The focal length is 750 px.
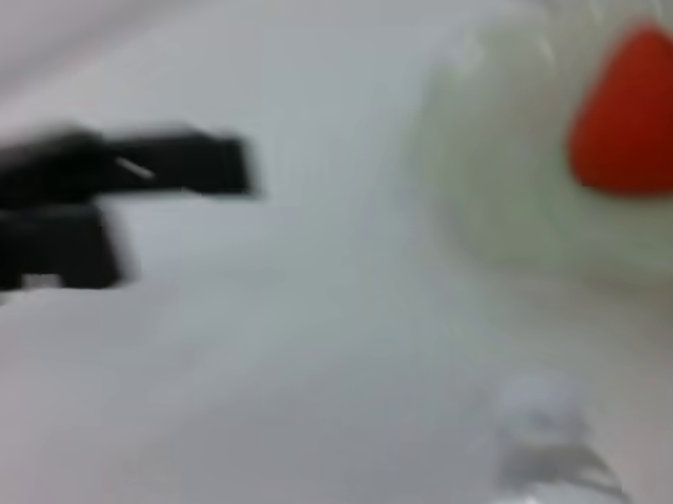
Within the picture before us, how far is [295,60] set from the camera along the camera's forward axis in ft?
1.943

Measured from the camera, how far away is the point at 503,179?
1.361 ft

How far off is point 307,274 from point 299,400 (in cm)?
8.4

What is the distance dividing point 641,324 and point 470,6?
1.076 feet

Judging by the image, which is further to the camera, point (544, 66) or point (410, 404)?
point (544, 66)

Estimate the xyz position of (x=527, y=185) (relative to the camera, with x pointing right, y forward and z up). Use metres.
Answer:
(0.104, 0.412, 0.036)

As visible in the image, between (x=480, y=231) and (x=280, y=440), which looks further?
(x=480, y=231)

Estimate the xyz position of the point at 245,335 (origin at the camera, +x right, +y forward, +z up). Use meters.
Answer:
(-0.048, 0.400, -0.044)

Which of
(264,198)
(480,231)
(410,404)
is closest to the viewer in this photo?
(410,404)

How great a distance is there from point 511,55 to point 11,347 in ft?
1.091

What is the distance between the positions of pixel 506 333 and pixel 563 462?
2.79 inches

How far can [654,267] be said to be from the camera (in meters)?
0.359

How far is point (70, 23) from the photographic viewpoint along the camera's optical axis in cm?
67.2

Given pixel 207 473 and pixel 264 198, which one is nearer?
pixel 207 473

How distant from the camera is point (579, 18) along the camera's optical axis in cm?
44.1

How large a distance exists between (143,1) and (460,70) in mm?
382

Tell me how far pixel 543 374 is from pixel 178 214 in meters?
0.260

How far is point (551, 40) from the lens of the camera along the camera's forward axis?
17.35 inches

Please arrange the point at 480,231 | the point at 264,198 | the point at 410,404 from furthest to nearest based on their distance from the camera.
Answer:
the point at 264,198 > the point at 480,231 > the point at 410,404

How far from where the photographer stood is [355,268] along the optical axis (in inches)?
16.30

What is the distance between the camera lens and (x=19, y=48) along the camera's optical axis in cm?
65.9

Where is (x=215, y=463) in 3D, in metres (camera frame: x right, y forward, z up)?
(-0.055, 0.347, -0.096)

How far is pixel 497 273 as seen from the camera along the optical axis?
1.266 ft
